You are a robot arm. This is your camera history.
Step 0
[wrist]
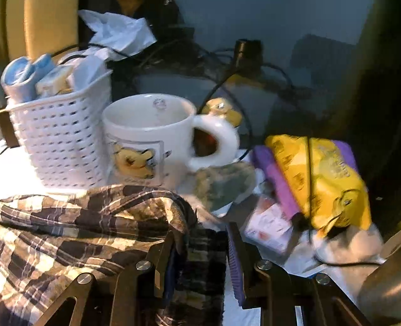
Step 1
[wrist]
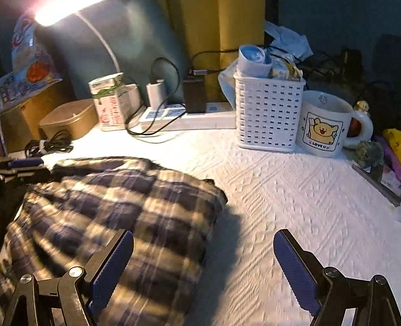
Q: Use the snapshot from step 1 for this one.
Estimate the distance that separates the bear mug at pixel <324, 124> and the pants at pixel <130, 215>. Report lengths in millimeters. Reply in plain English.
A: They're about 278 mm apart.
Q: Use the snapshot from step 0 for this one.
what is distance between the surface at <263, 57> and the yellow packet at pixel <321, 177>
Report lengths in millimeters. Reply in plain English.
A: 208 mm
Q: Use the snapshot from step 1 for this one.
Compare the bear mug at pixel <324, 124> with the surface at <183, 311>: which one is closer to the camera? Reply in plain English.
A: The surface at <183, 311> is the nearer one.
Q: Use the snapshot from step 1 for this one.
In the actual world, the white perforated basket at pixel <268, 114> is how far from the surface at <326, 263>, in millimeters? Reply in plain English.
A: Close to 203 mm.
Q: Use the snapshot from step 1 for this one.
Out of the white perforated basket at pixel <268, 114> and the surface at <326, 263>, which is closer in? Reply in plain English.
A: The surface at <326, 263> is closer to the camera.
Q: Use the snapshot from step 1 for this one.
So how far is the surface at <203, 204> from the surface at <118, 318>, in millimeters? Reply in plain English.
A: Approximately 124 mm.
